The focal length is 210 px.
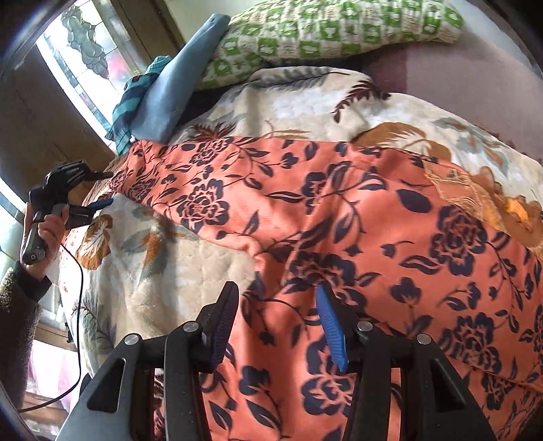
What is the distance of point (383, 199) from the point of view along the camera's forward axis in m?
0.17

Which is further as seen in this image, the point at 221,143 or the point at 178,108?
the point at 178,108

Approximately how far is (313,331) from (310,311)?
0.052ft

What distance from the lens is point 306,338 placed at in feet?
0.44

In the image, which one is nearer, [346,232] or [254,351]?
[254,351]

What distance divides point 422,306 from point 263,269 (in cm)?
13.1

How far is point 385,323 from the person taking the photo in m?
0.13

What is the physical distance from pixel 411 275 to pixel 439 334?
0.06 m

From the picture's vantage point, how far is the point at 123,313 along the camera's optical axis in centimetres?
18.5

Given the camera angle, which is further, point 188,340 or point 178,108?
point 178,108

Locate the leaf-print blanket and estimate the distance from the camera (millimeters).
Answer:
(190, 257), 209 millimeters

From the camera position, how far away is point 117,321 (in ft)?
0.60

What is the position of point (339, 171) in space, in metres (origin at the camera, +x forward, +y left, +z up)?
(0.199, -0.065, 0.061)

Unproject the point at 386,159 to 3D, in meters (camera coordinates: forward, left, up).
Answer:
(0.184, -0.113, 0.074)

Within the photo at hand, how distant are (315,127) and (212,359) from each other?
30.0 cm

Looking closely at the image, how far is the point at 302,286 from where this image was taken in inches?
6.13

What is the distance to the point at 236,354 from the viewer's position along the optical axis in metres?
0.13

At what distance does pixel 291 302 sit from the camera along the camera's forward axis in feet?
0.50
